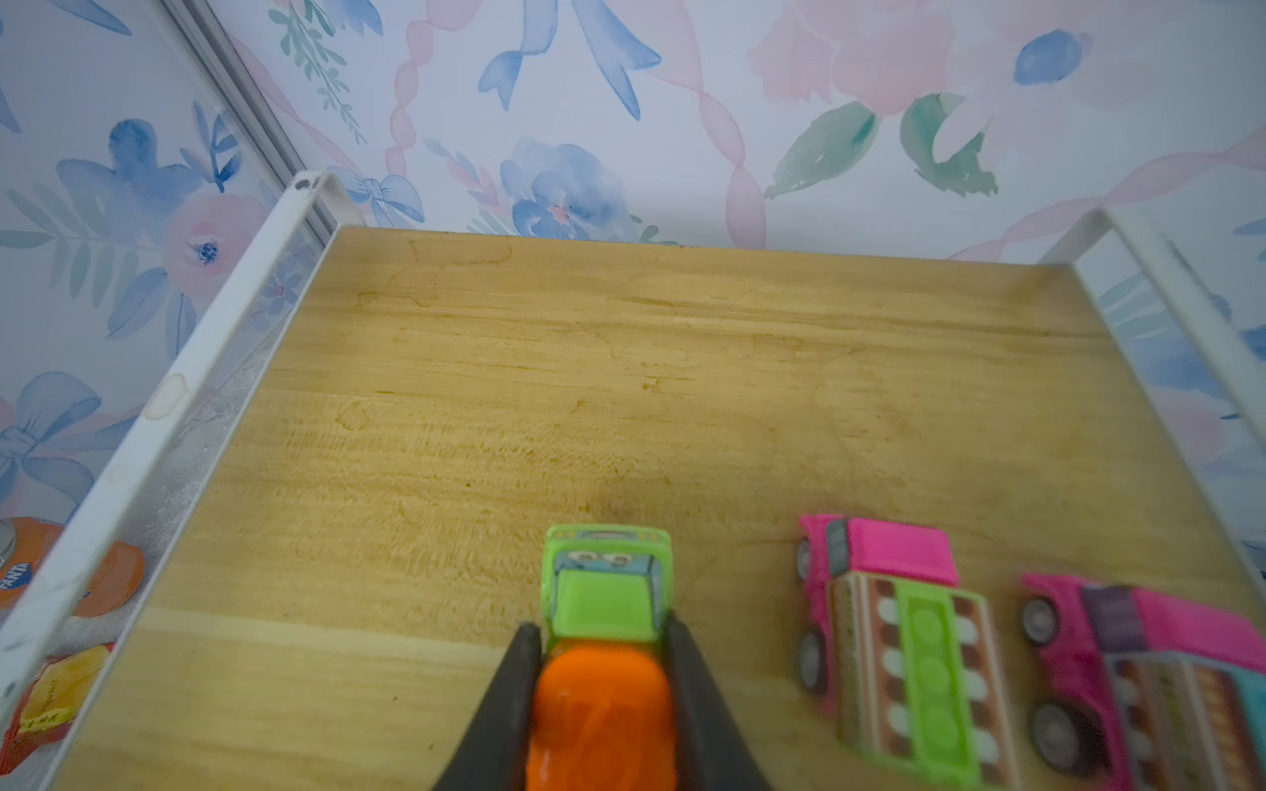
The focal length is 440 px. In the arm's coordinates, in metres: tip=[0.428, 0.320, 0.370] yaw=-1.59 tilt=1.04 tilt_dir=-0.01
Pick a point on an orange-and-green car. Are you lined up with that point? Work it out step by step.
Orange-and-green car: pixel (602, 684)
Where the gripper would land if it went straight down: (594, 647)
Error right in the image ≈ 0.001 m
Error up in the image ≈ -0.006 m
Image right, in the arm's axes = (cos(yaw), sin(yaw)) = (cos(-1.59), sin(-1.59)) = (-0.019, -1.000)
Image up, in the arm's axes = (-sin(yaw), cos(yaw)) = (1.000, -0.019)
Move = error right * image right + error up * image up = 0.001 * (-0.019, -1.000) + (-0.006) * (1.000, -0.019) = (-0.006, -0.001) m
New position = tip + move = (0.428, 0.320) + (-0.006, -0.001) = (0.422, 0.319) m
Length of the move = sqrt((-0.006)^2 + (-0.001)^2) = 0.006 m
Lined up (within 0.02 m)? 0.006 < 0.02, so yes
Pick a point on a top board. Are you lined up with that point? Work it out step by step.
Top board: pixel (548, 383)
Where the gripper would land if it went straight down: (594, 647)
Error right in the image ≈ -0.015 m
Error up in the image ≈ 0.075 m
Image right, in the arm's axes = (cos(yaw), sin(yaw)) = (cos(-1.59), sin(-1.59)) = (-0.019, -1.000)
Image up, in the arm's axes = (-sin(yaw), cos(yaw)) = (1.000, -0.019)
Move = error right * image right + error up * image up = -0.015 * (-0.019, -1.000) + 0.075 * (1.000, -0.019) = (0.075, 0.014) m
New position = tip + move = (0.428, 0.320) + (0.075, 0.014) = (0.503, 0.334) m
Length of the move = sqrt(0.075^2 + 0.014^2) = 0.076 m
Lined up (within 0.02 m)? 0.076 >= 0.02, so no
